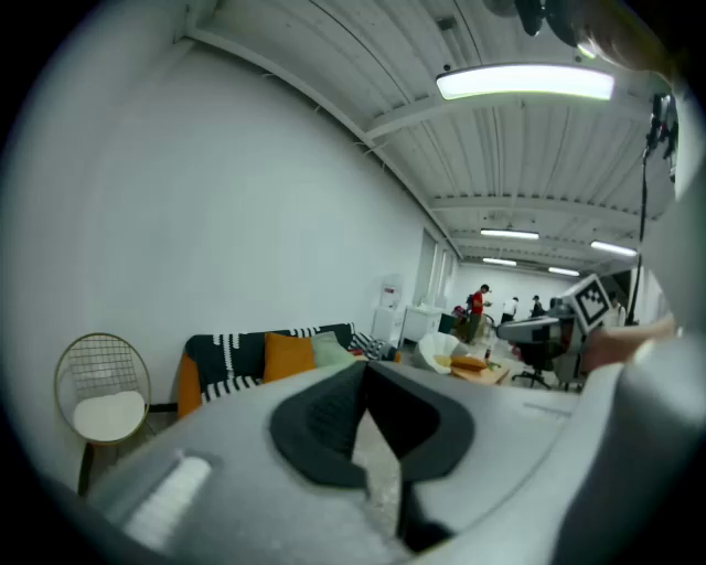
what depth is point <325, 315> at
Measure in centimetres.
166.4 cm.

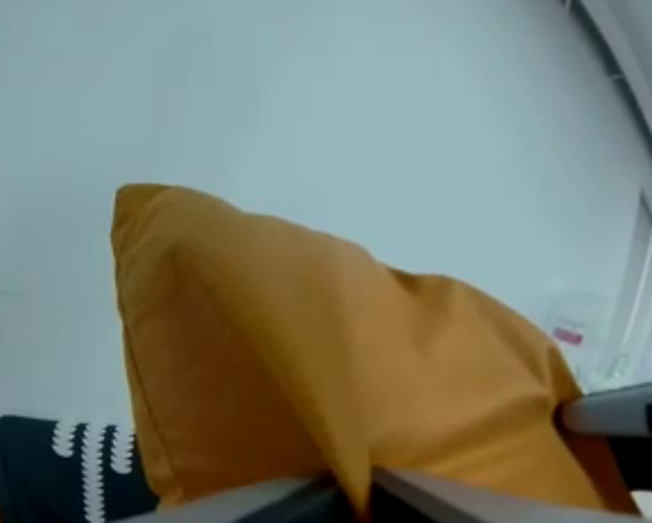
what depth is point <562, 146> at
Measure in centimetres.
141.3 cm.

